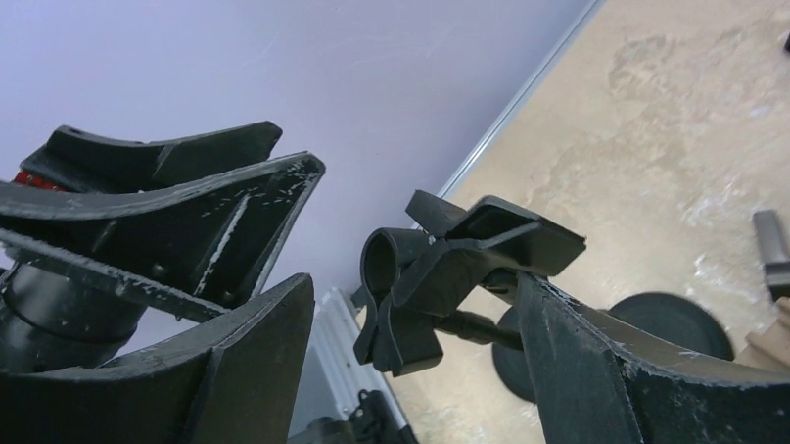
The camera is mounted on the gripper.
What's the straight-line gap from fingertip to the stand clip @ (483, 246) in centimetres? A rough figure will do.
3
